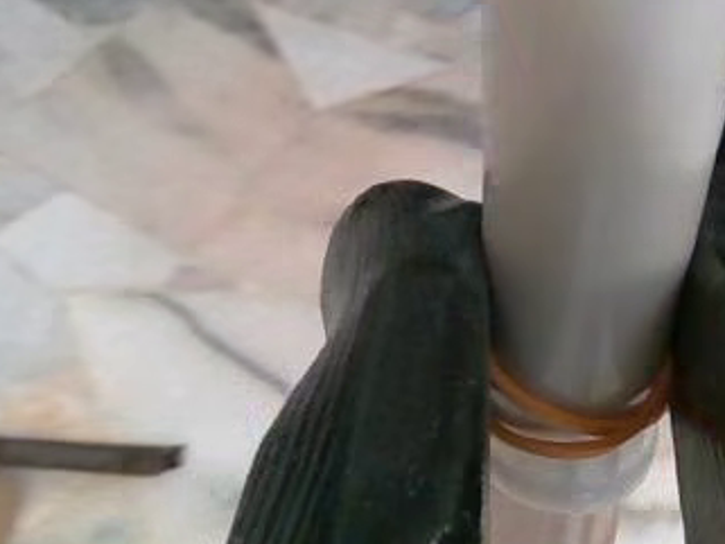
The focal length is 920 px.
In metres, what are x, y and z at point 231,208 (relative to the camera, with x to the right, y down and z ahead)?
(-0.144, -0.073, 1.065)

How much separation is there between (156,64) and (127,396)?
47.5 cm

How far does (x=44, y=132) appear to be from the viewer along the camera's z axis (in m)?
1.123

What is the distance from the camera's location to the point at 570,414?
0.090 m

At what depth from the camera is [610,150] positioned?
0.232 feet

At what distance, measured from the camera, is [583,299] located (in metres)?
0.081

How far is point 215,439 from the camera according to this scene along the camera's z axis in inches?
35.68

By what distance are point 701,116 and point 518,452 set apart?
0.133ft

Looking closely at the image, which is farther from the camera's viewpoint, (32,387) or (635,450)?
(32,387)

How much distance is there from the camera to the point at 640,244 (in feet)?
0.254

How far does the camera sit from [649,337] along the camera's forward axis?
86mm

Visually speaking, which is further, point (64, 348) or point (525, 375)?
point (64, 348)

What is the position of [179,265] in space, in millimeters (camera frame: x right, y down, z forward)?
(-189, -9, 1015)

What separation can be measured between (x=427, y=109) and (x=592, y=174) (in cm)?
113.2

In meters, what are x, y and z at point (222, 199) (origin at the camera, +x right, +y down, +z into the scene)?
(-0.155, -0.083, 1.072)

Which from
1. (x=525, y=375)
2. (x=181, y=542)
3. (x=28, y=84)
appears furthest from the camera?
(x=28, y=84)

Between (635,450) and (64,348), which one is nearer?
(635,450)

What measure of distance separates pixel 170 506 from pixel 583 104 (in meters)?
0.850

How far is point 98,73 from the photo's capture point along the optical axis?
3.915ft

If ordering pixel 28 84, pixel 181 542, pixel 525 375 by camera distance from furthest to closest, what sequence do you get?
pixel 28 84 > pixel 181 542 > pixel 525 375

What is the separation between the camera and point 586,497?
0.335 ft
